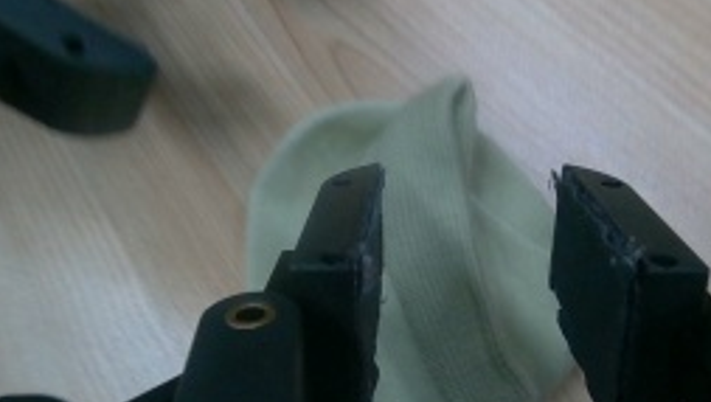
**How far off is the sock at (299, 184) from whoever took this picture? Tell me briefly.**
The camera is 15.1 centimetres from the sock at (299, 184).

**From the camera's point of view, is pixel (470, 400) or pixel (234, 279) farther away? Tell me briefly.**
That's pixel (234, 279).

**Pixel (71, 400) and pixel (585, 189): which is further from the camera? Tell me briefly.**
Pixel (71, 400), it's more distant.

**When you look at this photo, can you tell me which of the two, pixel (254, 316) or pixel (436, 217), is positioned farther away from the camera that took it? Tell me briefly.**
My answer is pixel (436, 217).

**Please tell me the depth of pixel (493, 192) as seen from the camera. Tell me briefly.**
It's roughly 11.7 centimetres from the lens.

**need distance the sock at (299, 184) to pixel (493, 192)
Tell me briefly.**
The distance is about 5.2 centimetres.

